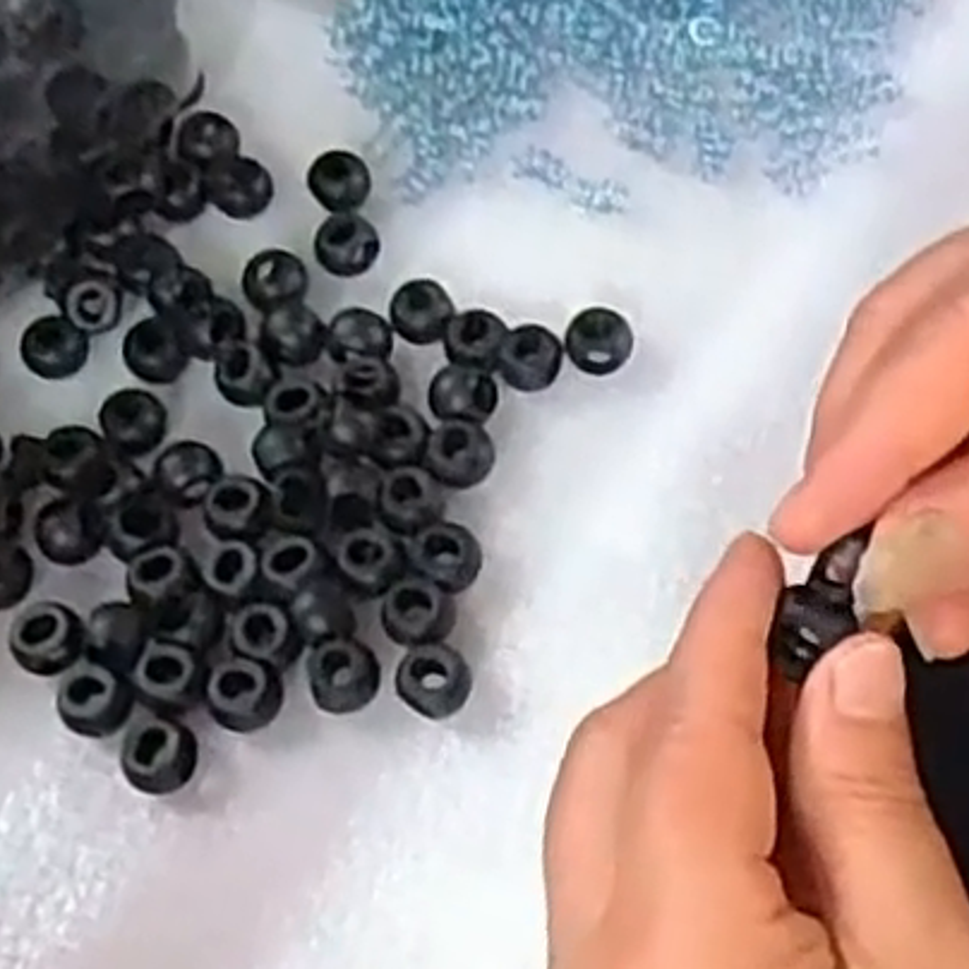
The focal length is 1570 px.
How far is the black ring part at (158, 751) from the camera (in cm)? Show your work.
Opposite edges: (119, 756), (198, 756)
Physical size ~ 1.9 cm
Size in the image = 198 - 119 = 79 px
Distance from the camera = focal length * physical size / size in the image = 1570 * 1.9 / 79 = 37.8 cm
